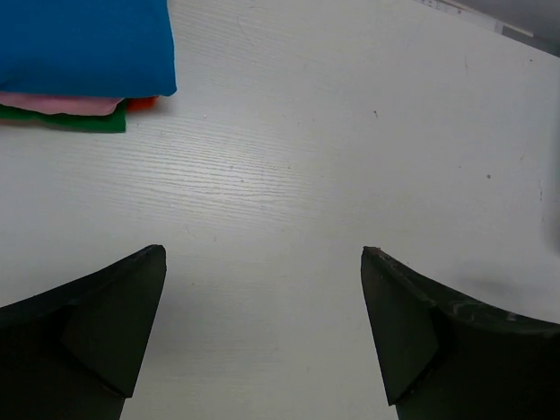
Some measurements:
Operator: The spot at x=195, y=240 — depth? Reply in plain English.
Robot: From where the picture was taken, the spot at x=195, y=240 is about 378 millimetres away.
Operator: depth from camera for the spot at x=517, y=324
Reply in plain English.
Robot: The scene depth at the spot at x=517, y=324 is 68 millimetres.
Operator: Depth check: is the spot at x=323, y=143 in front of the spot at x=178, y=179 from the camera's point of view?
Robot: no
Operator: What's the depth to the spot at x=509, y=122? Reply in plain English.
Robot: Relative to the camera, the spot at x=509, y=122 sits at a depth of 531 millimetres.
